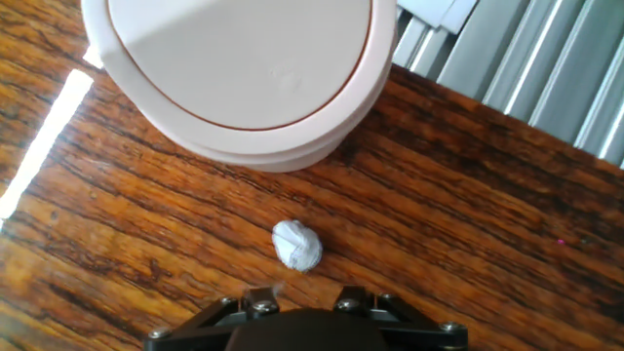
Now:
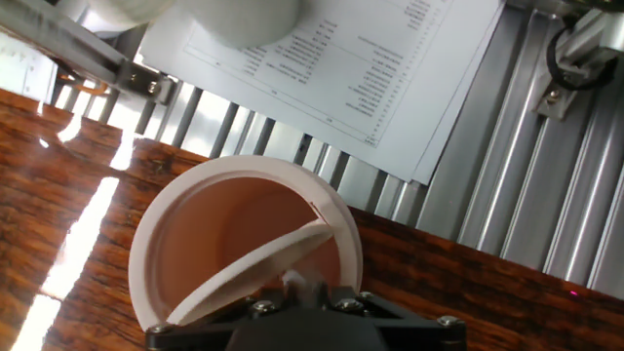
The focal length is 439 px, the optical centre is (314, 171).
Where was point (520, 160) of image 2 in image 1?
[566, 17]
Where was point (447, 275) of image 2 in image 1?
[466, 138]
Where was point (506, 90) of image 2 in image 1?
out of view
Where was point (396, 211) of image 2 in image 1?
[416, 60]
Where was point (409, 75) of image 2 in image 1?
out of view
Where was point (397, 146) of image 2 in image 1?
out of view
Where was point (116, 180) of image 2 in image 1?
out of view
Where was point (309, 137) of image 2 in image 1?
out of view
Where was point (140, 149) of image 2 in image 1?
out of view
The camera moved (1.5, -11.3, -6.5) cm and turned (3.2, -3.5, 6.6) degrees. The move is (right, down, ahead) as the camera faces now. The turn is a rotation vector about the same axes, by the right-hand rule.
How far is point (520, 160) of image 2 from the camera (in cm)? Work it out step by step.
In image 1: (566, 17)
Lens distortion: small
With the camera's turn undone = (566, 17) rotated by (-3.2, 3.5, -6.6) degrees = (579, 9)
Shift in y = 9 - 160 = -151 px
Pixels from centre = 9 - 171 = -162 px
Depth = (focal length * move down - pixels from centre * move ahead) / shift = (439 * (-11.3) - (-162) * (-6.5)) / (-151) = (-4960.7 - 1053) / (-151) = -6013.7 / (-151) = 39.8 cm
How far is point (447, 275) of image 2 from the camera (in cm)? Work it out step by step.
In image 1: (466, 138)
Lens distortion: small
With the camera's turn undone = (466, 138) rotated by (-3.2, 3.5, -6.6) degrees = (492, 143)
Shift in y = 143 - 275 = -132 px
Pixels from centre = 143 - 171 = -28 px
Depth = (focal length * move down - pixels from centre * move ahead) / shift = (439 * (-11.3) - (-28) * (-6.5)) / (-132) = (-4960.7 - 182) / (-132) = -5142.7 / (-132) = 39.0 cm
